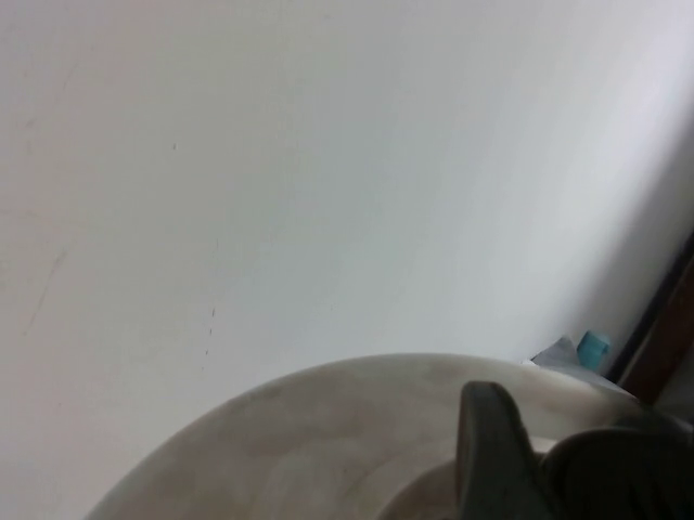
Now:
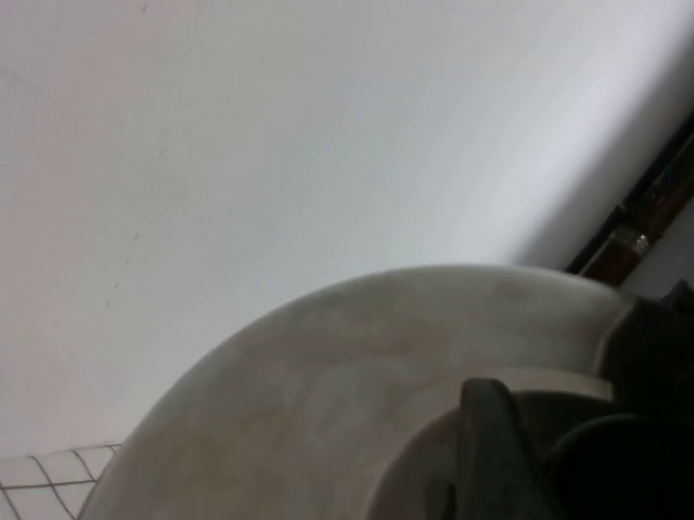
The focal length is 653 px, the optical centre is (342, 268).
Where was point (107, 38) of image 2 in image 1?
[160, 199]
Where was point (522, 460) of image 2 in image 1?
on the gripper
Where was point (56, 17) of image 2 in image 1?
[119, 197]
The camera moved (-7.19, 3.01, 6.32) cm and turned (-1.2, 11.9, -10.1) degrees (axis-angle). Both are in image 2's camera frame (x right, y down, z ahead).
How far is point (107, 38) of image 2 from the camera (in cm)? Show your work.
In image 1: (160, 199)
Lens distortion: small
With the camera's turn undone = (160, 199) rotated by (1.2, -11.9, 10.1) degrees = (21, 133)
Parallax in y = 133 - 38 = 95 px
Pixels from centre = 133 - 268 = -135 px
Depth = (focal length · move down - pixels from centre · move ahead) / parallax = (653 · 3.01 - (-135) · 6.32) / 95 = (1965.53 - (-853.2)) / 95 = 2818.73 / 95 = 29.7 cm
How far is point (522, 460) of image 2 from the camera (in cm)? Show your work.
In image 1: it moves with the camera, so can't triangulate
Estimated depth ≈ 8.4 cm
